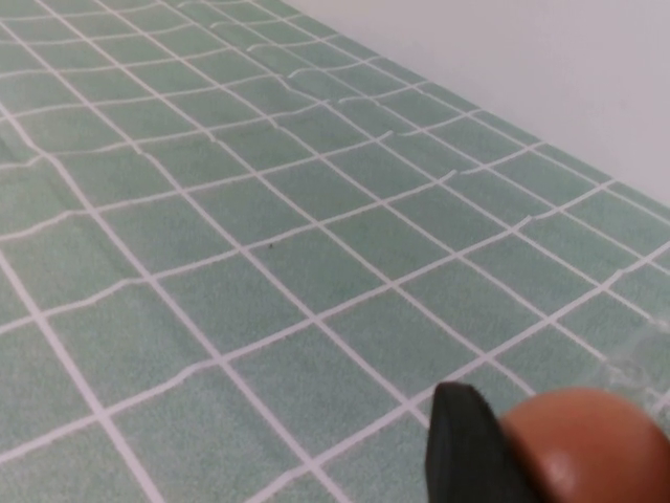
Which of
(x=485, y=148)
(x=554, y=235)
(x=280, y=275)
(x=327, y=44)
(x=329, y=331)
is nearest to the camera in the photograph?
(x=329, y=331)

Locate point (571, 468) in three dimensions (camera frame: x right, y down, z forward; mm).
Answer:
(36, 31, 98)

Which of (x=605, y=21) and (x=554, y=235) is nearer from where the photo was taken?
(x=554, y=235)

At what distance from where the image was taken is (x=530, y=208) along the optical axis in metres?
0.309

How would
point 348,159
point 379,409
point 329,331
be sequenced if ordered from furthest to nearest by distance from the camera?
1. point 348,159
2. point 329,331
3. point 379,409

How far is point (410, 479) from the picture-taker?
0.178 m

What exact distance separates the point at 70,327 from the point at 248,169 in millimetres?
123

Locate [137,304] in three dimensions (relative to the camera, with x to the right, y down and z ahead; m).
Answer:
(-0.066, 0.013, 0.217)

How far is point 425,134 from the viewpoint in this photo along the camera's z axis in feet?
1.171

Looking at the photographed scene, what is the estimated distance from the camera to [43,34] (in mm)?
380

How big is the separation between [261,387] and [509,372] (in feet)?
0.280

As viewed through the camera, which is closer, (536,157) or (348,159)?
(348,159)

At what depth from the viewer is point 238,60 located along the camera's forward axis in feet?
1.310

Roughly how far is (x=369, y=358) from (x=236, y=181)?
0.384 ft

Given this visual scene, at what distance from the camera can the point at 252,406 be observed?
19.0 centimetres

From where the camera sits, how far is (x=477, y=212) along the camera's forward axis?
29.9cm

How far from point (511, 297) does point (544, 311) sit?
0.014 m

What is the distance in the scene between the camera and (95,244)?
23.8 centimetres

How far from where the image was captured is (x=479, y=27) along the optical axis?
385 mm

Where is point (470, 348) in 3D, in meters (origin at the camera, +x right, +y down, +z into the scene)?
(0.049, 0.029, 0.225)

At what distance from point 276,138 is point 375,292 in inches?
4.85

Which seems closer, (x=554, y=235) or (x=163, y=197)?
(x=163, y=197)

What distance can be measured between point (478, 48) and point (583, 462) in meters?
0.338
